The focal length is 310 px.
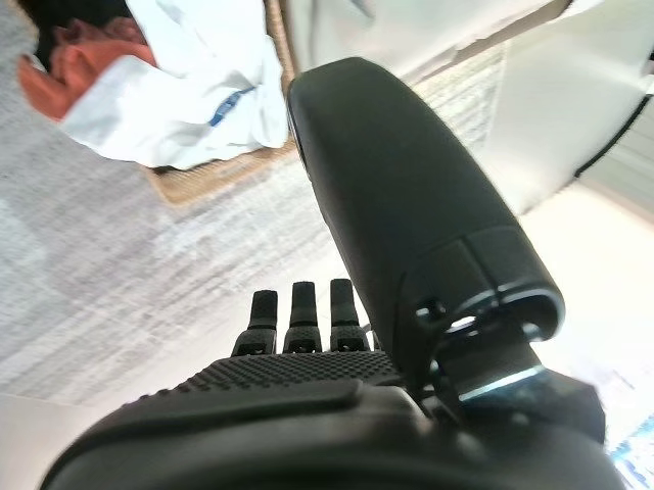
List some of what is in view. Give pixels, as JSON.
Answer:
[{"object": "basket", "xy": [220, 174]}, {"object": "white garment", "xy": [193, 93]}]

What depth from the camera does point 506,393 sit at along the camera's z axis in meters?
0.050
